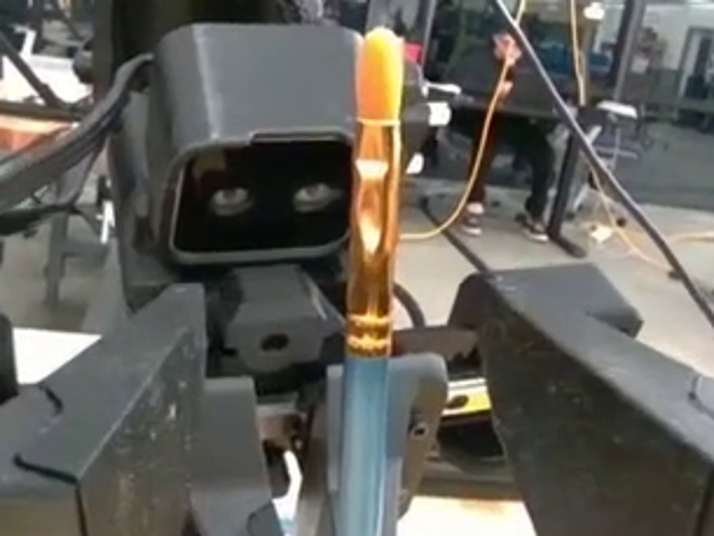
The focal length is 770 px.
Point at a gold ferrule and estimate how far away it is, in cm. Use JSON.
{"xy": [375, 141], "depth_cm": 10.7}
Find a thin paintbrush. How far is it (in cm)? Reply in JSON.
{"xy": [380, 57], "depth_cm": 10.7}
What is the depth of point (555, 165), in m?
4.54
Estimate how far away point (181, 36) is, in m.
0.16
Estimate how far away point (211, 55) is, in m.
0.16
